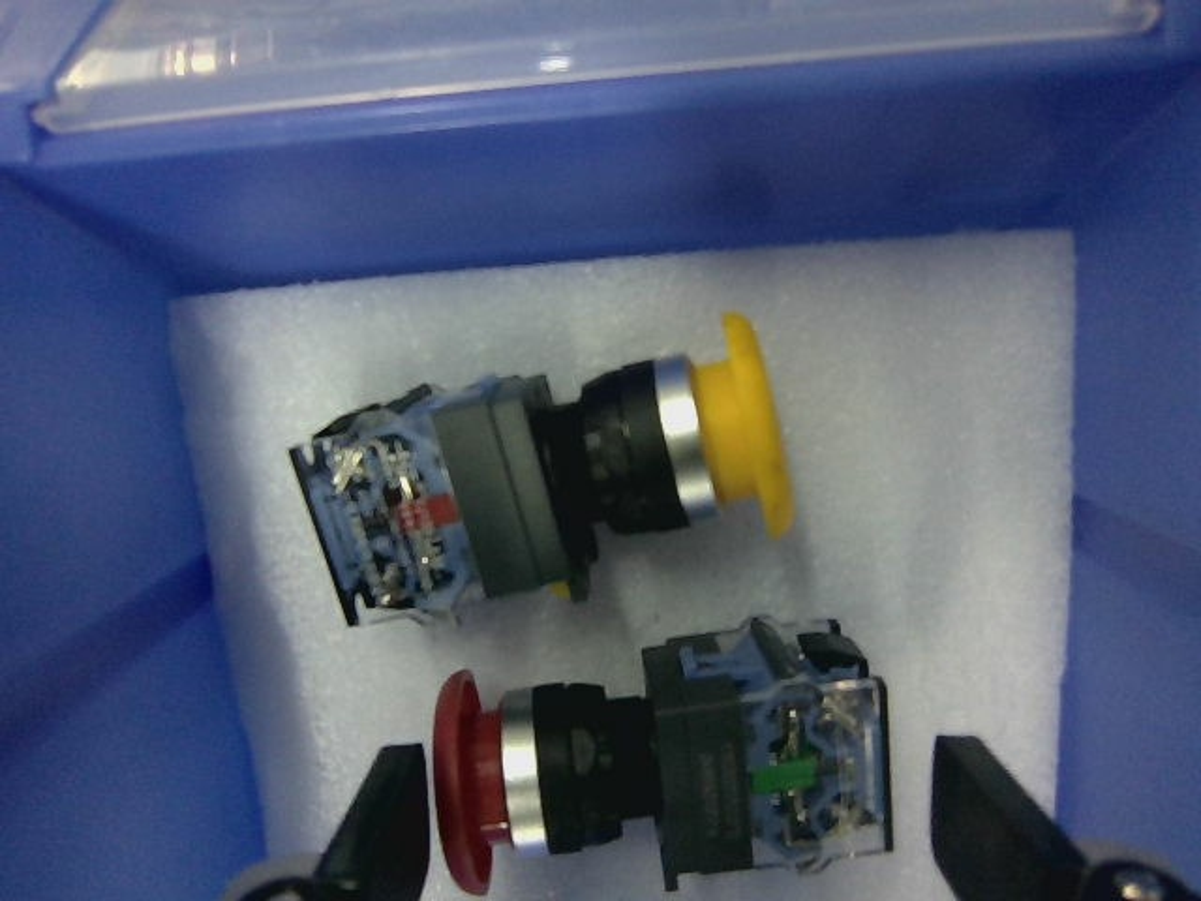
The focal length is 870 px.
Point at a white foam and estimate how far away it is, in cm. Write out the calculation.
Pixel: (920, 355)
Edge pixels: (224, 616), (1068, 558)
Size in the image = √((1068 - 224)² + (616 - 558)²) = 846 px
True size ≈ 17.0 cm
Distance from the camera = focal length · true size / size in the image = 870 · 17.0 / 846 = 17.5 cm
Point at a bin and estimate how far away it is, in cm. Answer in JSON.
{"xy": [1074, 130], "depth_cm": 13.8}
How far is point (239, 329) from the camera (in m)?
0.170
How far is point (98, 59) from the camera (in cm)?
12.8
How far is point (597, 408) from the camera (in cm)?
14.1
